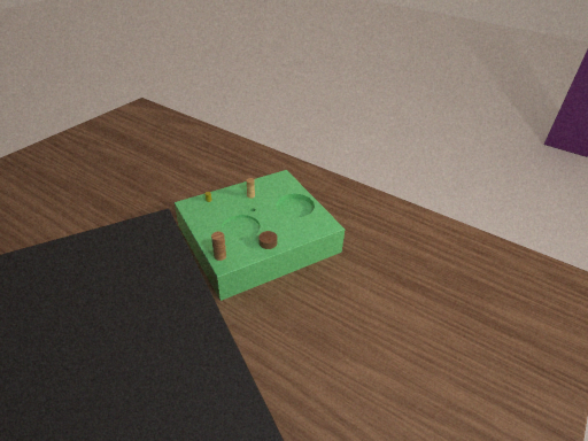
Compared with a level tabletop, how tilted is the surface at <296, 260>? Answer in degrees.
90
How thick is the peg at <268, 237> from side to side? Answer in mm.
20
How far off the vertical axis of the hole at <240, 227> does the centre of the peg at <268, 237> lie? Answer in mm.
40
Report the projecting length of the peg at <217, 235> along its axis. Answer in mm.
29
